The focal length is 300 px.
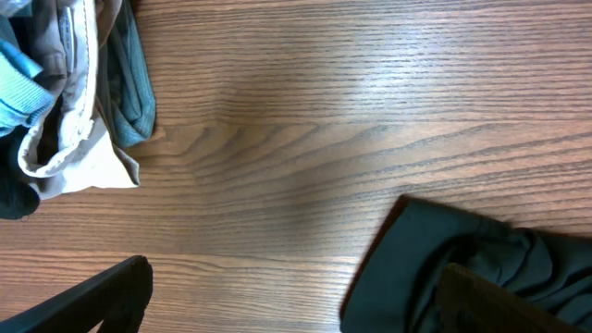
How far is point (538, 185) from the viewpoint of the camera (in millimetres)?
238

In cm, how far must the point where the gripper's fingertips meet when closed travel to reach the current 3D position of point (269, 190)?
16.9

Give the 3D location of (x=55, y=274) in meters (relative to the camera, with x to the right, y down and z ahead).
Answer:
(-0.251, 0.111, 0.308)

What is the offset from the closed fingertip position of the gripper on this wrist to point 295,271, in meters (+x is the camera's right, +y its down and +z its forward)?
(0.000, 0.063, 0.185)

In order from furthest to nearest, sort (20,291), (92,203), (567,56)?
(20,291), (92,203), (567,56)

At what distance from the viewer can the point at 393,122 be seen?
0.237 meters

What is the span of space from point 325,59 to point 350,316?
23.1 centimetres

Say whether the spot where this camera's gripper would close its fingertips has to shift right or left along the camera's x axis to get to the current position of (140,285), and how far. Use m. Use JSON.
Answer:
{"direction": "left", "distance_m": 0.046}

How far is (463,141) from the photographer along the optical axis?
0.236 meters

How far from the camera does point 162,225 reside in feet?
0.923

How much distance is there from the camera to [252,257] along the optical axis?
11.05 inches

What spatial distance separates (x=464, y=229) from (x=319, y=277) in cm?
13.3

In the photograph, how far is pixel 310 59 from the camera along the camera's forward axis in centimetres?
23.2

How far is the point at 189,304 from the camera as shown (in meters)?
0.301

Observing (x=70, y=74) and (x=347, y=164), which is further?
(x=347, y=164)

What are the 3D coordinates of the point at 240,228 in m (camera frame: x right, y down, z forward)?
(-0.052, 0.056, 0.274)

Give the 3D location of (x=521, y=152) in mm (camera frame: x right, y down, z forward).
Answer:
(176, -12, 233)

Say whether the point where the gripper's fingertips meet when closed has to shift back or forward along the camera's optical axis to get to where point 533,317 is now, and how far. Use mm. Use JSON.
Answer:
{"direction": "back", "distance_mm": 35}

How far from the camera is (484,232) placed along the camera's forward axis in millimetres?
246

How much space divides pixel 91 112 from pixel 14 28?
0.057m

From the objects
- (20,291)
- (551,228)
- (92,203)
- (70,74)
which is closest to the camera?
(70,74)

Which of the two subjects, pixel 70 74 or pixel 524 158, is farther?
pixel 524 158

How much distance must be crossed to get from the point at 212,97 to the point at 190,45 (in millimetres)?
43

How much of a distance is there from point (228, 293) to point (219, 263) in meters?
0.034

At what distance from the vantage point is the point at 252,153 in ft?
0.837

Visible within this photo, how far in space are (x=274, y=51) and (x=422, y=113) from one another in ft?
0.410
